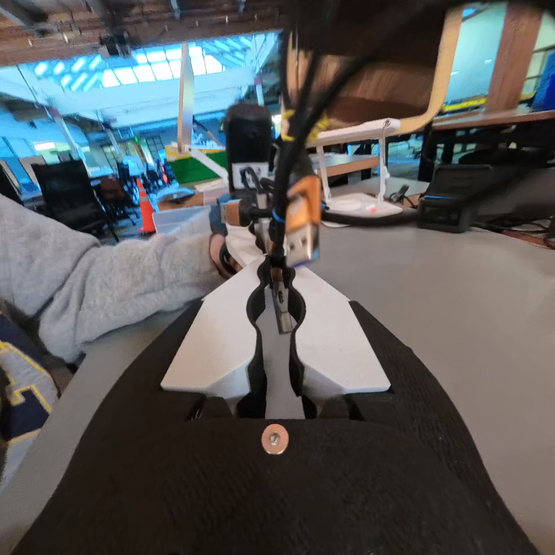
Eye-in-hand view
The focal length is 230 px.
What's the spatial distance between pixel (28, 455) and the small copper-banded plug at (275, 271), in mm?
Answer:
~240 millimeters.
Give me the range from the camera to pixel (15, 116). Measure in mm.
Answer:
~4666 millimeters.
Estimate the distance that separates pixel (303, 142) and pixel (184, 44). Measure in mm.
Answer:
~688 millimeters.
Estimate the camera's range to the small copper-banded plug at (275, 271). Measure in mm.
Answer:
~136 millimeters.
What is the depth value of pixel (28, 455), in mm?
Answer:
~179 millimeters.
